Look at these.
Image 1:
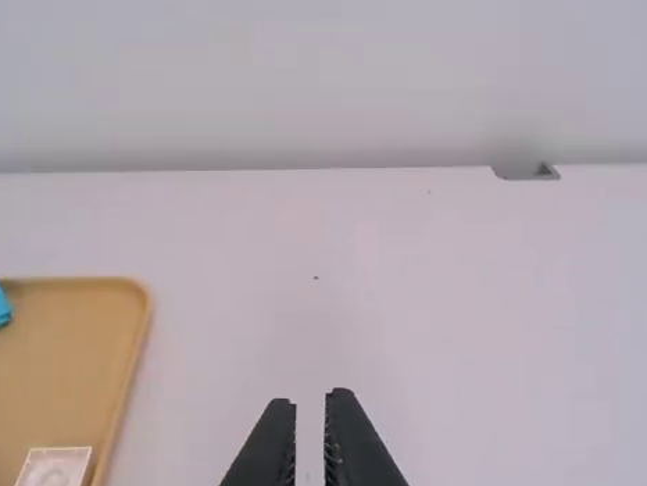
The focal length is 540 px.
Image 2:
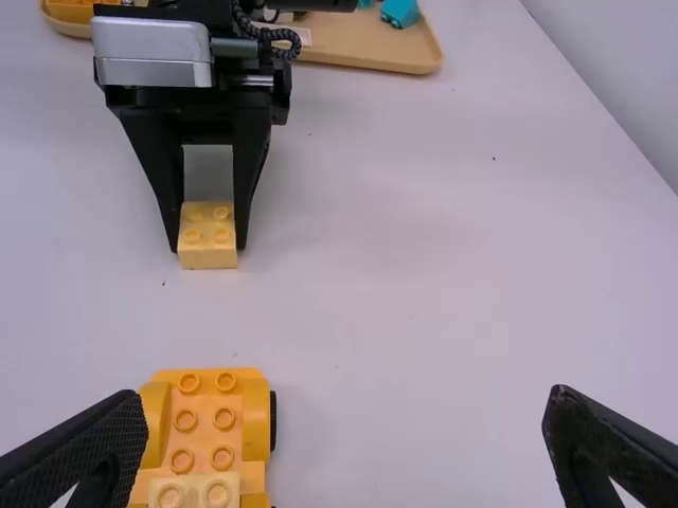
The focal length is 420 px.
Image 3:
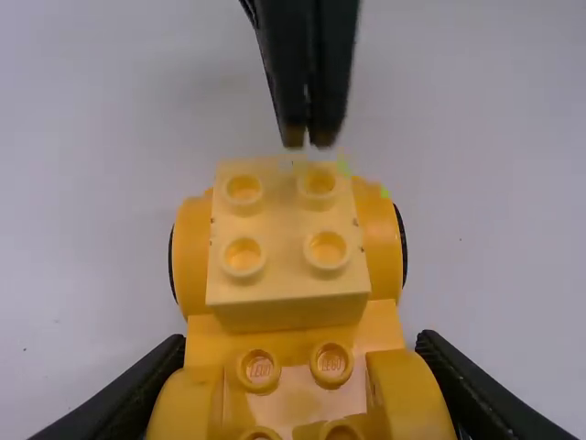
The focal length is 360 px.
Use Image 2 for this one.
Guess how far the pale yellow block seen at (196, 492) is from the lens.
5.8 inches
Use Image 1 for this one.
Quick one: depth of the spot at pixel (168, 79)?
20.7 inches
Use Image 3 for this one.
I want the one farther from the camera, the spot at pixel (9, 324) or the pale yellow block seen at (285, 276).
The spot at pixel (9, 324)
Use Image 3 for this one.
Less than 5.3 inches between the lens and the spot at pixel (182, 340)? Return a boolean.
True
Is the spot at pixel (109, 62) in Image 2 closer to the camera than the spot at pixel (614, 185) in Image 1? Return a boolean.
True
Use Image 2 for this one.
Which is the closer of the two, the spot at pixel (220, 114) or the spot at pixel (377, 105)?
The spot at pixel (220, 114)
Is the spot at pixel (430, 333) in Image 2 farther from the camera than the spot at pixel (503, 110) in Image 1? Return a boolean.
False
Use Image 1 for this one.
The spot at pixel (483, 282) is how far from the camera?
16.4 inches
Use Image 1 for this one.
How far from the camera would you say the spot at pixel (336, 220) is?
19.1 inches
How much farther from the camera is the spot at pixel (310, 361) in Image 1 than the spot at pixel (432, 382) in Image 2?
4.7 inches
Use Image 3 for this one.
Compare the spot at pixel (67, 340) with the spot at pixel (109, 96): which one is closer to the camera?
The spot at pixel (67, 340)
